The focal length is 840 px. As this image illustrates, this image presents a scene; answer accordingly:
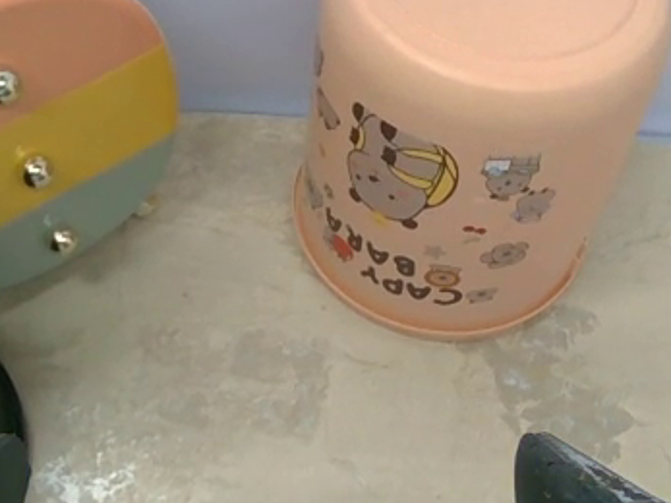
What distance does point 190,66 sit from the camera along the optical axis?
71.9 cm

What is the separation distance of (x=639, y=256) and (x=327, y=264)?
0.856 feet

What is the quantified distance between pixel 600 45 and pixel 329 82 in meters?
0.157

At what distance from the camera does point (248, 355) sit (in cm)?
61.7

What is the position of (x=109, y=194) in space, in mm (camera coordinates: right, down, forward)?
(-164, -40, 601)

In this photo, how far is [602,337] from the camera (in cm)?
64.4

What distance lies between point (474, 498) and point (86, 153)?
0.353 metres

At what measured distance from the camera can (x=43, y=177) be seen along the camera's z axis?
20.97 inches

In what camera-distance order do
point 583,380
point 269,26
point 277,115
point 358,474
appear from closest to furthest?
point 358,474 → point 583,380 → point 269,26 → point 277,115

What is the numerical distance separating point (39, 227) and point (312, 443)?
24.3 centimetres

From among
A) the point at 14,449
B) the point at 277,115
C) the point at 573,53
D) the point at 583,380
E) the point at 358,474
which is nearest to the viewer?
the point at 14,449

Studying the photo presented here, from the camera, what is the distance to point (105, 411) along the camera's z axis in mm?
587

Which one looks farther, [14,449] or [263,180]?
[263,180]

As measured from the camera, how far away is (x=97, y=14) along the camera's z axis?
494 millimetres

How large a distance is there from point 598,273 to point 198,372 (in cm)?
32.8

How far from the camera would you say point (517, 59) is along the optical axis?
45.3cm

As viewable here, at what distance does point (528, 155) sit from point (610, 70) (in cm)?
6.1

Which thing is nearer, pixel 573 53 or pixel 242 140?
pixel 573 53

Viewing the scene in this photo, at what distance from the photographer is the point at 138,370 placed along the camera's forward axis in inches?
23.83

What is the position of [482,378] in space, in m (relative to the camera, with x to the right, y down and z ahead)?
(0.109, 0.095, 0.619)

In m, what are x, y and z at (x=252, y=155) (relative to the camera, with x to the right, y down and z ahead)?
(-0.072, -0.081, 0.722)

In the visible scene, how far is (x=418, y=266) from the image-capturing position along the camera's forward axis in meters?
0.562
